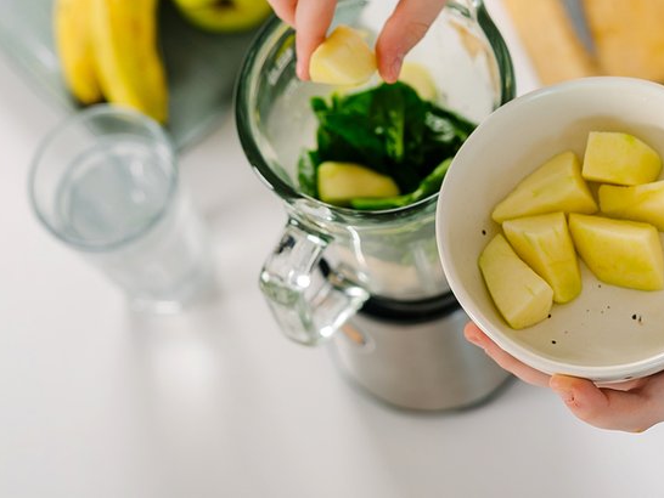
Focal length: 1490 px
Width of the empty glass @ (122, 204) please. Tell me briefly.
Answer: About 7.6 cm.
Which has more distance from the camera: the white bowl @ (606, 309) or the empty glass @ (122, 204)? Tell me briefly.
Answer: Probably the empty glass.
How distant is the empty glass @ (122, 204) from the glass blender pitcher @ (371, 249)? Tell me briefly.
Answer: Somewhere around 22.4 cm.
